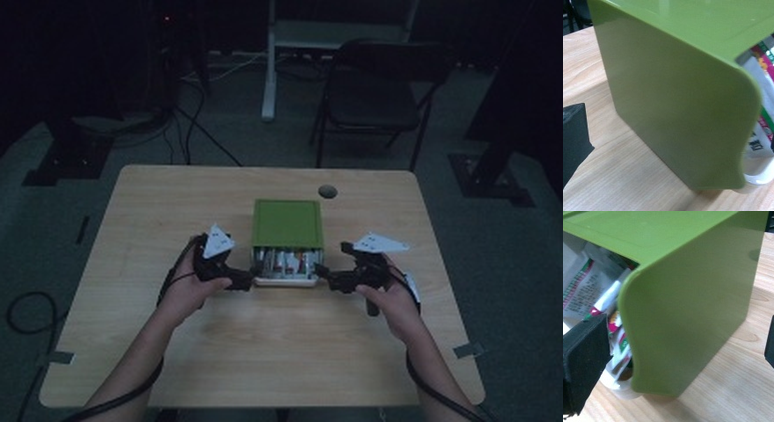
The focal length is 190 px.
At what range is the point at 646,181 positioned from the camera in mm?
169

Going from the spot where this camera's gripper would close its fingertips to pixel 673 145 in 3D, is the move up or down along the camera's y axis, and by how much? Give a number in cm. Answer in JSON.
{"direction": "down", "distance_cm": 2.2}

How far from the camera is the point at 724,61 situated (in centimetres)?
7.3

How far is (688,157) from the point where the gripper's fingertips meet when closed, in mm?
36

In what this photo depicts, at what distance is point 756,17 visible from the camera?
0.355 ft

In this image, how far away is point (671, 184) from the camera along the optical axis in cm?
16.8

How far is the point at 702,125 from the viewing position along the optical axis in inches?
4.05

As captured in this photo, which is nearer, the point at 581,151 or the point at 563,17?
the point at 581,151

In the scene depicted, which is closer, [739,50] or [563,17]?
[739,50]

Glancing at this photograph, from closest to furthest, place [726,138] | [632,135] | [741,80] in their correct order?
1. [741,80]
2. [726,138]
3. [632,135]

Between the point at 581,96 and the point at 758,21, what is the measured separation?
0.699 feet

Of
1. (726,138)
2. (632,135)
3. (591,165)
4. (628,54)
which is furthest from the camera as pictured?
(632,135)

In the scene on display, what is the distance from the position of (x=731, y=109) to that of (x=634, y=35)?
69mm

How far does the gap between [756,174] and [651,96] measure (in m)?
0.081

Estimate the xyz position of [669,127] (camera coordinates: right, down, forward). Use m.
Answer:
(0.001, 0.015, 0.133)

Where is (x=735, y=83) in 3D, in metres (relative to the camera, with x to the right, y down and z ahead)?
(0.025, -0.008, 0.073)

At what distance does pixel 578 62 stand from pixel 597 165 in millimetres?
181

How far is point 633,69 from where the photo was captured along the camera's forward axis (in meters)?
0.132

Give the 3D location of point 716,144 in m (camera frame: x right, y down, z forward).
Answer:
(0.025, 0.021, 0.102)

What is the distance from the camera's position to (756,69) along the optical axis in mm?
151

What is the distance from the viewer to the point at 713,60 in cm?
7.6

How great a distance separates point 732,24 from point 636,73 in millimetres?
67

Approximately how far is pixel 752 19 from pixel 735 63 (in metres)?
0.052

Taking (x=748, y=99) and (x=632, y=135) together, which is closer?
(x=748, y=99)

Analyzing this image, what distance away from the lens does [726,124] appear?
0.288 ft

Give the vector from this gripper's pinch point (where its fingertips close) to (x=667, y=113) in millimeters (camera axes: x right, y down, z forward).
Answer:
(-7, -3, 12)

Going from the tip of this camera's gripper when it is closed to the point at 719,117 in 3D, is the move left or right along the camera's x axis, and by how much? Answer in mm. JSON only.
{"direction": "right", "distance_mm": 18}
